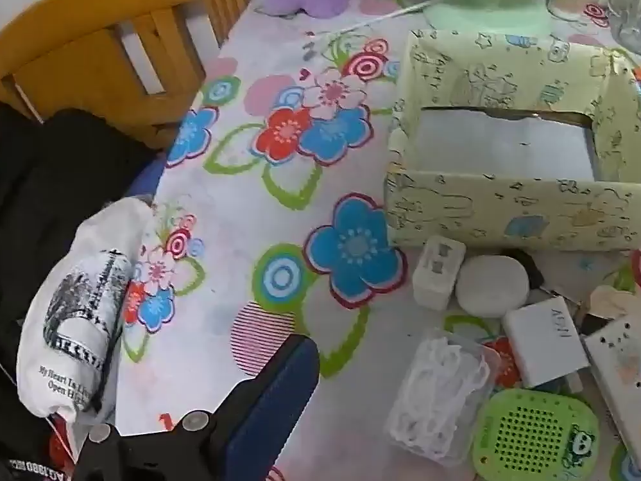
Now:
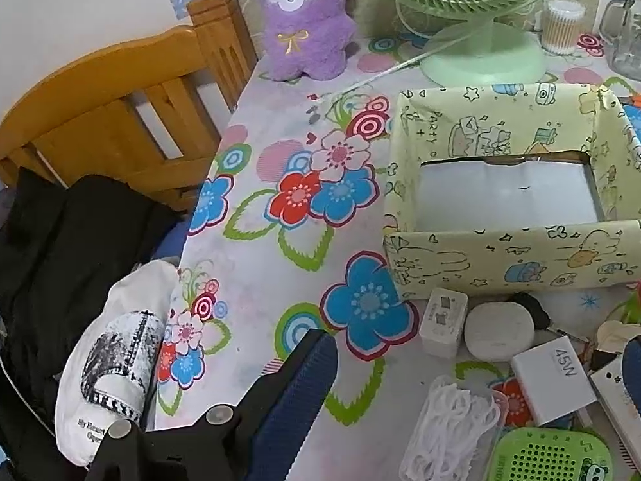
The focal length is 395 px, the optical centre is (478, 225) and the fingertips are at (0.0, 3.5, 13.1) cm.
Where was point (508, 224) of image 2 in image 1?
[518, 173]
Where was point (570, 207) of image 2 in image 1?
[570, 169]
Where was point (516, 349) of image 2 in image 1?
[508, 306]
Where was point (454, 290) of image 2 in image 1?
[452, 238]
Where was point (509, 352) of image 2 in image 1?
[501, 309]
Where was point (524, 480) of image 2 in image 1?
[511, 444]
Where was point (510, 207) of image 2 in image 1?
[509, 161]
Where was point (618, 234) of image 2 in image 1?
[627, 196]
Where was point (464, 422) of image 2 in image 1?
[453, 379]
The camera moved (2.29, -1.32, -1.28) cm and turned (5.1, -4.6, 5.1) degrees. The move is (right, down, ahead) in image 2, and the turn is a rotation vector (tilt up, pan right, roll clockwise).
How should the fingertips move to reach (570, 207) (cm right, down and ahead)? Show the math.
In image 1: (570, 169)
Lens distortion: small
With the camera's turn undone = (570, 169) rotated by (-5.1, 4.6, -5.1) degrees = (599, 194)
Disparity in x = 599 - 570 = 29 px
Pixels from centre = 599 - 478 = 121 px
Depth = (focal length * move right - pixels from centre * move ahead) / disparity = (395 * 2.29 - 121 * (-1.28)) / 29 = (904.55 - (-154.88)) / 29 = 1059.43 / 29 = 36.5 cm
Right of the camera ≈ 8.8 cm
Down from the camera ≈ -1.7 cm
From the fingertips = (right, down, depth) - fingertips = (8.8, -1.7, 36.5) - (0.0, 3.5, 13.1) = (8.8, -5.2, 23.4) cm
Between the fingers? no
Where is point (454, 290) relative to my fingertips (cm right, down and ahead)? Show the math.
In image 1: (452, 238)
Lens distortion: small
With the camera's turn undone = (452, 238) rotated by (-5.1, 4.6, -5.1) degrees = (486, 274)
Disparity in x = 486 - 454 = 32 px
Pixels from centre = 486 - 478 = 8 px
Depth = (focal length * move right - pixels from centre * move ahead) / disparity = (395 * 2.29 - 8 * (-1.28)) / 32 = (904.55 - (-10.24)) / 32 = 914.79 / 32 = 28.6 cm
Right of the camera = (x - centre x) * depth / focal length = (454 - 478) * 28.6 / 395 = -1.7 cm
Down from the camera = (y - centre y) * depth / focal length = (290 - 225) * 28.6 / 395 = 4.7 cm
From the fingertips = (right, down, depth) - fingertips = (-1.7, 4.7, 28.6) - (0.0, 3.5, 13.1) = (-1.7, 1.2, 15.5) cm
Between the fingers? no
